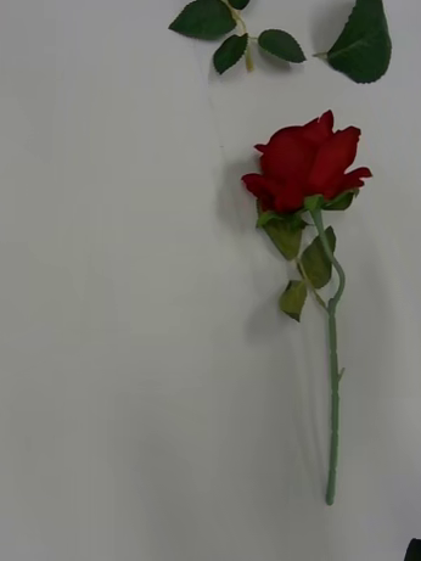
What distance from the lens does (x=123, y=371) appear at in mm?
334

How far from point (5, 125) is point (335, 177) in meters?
0.233

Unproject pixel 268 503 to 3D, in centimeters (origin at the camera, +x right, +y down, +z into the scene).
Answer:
(4.6, 17.8, 36.8)

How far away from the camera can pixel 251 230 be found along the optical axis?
0.397 m

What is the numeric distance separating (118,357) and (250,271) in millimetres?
128

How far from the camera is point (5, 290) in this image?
308mm

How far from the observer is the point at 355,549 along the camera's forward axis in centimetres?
39.8

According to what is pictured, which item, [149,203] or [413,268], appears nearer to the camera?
[149,203]

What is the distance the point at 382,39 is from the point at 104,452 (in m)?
0.441

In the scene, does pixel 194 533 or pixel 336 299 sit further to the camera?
pixel 336 299

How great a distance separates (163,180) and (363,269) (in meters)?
0.202

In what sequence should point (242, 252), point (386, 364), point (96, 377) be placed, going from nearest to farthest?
point (96, 377), point (242, 252), point (386, 364)

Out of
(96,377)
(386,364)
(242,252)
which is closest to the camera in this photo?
(96,377)

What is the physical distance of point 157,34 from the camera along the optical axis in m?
0.385

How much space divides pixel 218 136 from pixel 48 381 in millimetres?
232

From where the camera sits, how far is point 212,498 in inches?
13.72

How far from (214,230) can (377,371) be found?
0.200 metres

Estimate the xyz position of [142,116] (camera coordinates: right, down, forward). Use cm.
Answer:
(-5.1, -12.4, 36.9)

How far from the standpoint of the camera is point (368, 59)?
0.465 m

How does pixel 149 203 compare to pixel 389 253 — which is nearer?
pixel 149 203

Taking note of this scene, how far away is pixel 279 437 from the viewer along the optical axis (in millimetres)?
381

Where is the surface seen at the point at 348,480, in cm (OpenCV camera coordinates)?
(12.0, 17.3, 40.5)

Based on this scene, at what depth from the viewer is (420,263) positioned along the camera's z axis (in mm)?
477
